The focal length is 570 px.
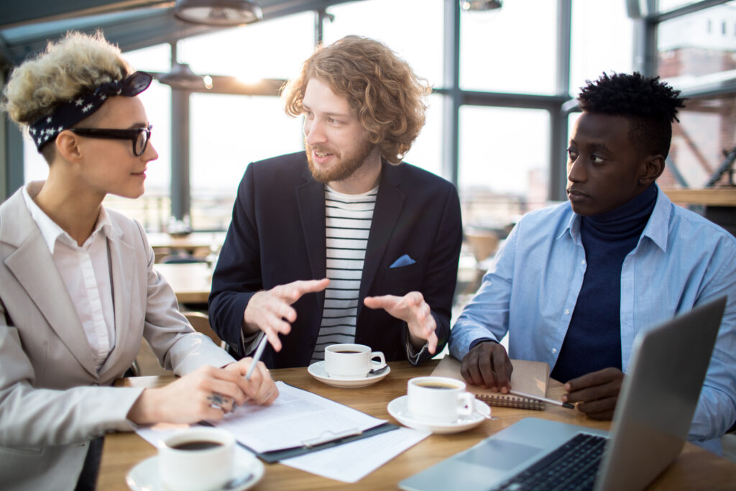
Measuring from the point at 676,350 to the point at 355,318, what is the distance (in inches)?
43.6

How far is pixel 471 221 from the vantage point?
7668 mm

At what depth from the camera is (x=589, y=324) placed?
170 cm

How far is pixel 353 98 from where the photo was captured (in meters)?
1.79

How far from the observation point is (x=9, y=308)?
3.88 feet

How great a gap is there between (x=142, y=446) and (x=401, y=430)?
46 cm

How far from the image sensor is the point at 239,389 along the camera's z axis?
1.09m

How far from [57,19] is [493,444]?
6.23 metres

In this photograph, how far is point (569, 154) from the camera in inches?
67.8

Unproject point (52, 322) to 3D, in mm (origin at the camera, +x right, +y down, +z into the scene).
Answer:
(-682, 166, 1233)

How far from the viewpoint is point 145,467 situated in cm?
86

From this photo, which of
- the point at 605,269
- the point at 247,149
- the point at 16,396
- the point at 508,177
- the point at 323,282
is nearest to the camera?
the point at 16,396

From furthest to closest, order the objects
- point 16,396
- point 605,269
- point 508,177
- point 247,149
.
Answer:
point 508,177
point 247,149
point 605,269
point 16,396

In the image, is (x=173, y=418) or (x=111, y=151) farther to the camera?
(x=111, y=151)

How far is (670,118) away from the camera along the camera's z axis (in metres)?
1.71

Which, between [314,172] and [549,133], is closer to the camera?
[314,172]

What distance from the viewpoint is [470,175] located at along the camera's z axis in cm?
748

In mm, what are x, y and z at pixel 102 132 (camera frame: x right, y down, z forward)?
(-644, -274, 1386)

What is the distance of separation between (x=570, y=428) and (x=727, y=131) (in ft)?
20.5

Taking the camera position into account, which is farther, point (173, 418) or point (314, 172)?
point (314, 172)

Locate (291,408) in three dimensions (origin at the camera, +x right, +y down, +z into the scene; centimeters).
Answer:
(-16, 34, 117)

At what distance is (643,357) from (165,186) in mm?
6540

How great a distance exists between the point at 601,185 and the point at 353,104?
0.78m
